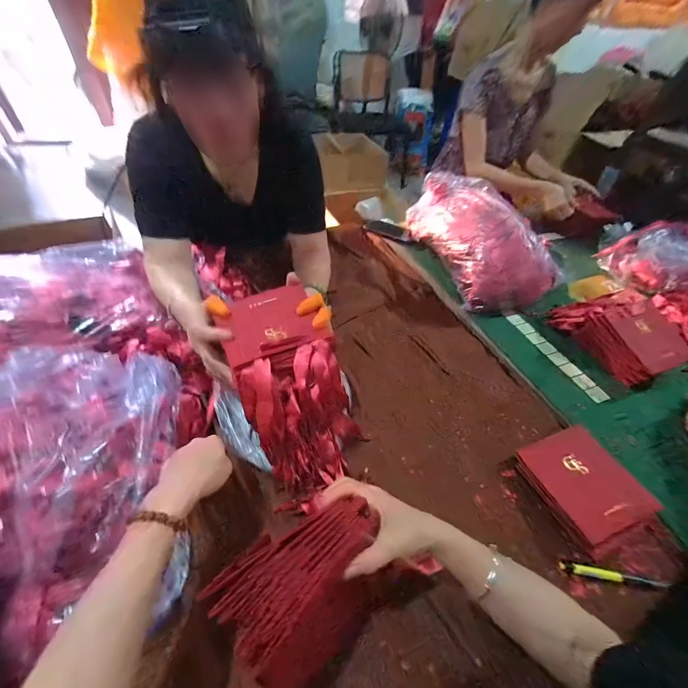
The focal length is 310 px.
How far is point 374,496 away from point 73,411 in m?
0.371

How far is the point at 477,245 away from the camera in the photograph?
0.691 m

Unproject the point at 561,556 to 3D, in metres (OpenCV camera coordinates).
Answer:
(0.292, 0.285, 0.412)

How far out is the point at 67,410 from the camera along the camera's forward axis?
36.8 cm

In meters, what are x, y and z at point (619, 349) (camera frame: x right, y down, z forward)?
(0.539, 0.012, 0.601)

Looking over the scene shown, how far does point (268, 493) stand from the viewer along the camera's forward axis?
0.438 m

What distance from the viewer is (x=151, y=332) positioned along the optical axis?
1.866ft

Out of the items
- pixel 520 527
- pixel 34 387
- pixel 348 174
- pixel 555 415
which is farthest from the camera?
pixel 348 174

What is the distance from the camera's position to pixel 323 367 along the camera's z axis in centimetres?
39.9

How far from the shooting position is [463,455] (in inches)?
19.34

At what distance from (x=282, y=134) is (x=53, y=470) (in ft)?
2.238

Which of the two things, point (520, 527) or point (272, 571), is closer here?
point (272, 571)

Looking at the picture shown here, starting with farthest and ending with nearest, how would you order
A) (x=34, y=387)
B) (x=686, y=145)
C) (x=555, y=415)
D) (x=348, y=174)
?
(x=348, y=174) > (x=686, y=145) > (x=555, y=415) > (x=34, y=387)

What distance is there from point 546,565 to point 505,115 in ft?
4.452

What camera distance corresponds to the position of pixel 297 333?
1.445 ft

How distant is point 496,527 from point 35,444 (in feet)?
1.899

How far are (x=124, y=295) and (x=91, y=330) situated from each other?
0.097 m

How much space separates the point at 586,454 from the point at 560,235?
872mm

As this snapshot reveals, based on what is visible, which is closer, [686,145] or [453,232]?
[453,232]

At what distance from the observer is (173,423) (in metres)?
0.421

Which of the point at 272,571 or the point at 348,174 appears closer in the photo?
the point at 272,571

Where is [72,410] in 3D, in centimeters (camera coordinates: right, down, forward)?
(-32.8, 8.1, 37.0)

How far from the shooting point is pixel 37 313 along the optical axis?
504 millimetres
